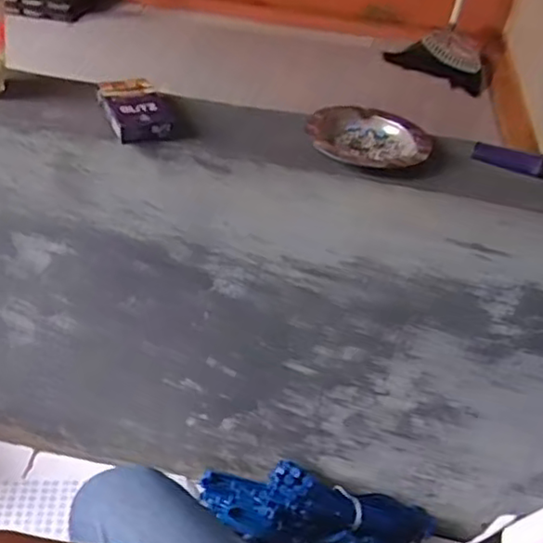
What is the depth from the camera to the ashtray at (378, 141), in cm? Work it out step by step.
Opposite edges: (306, 129), (433, 147)
True span parallel to the image plane ≈ 12.7 cm
Span in the image = √((433 − 306)² + (147 − 129)²) = 128 px
Focal length ≈ 660 px
Distance from the camera = focal length × true span / span in the image = 660 × 12.7 / 128 = 65.5 cm
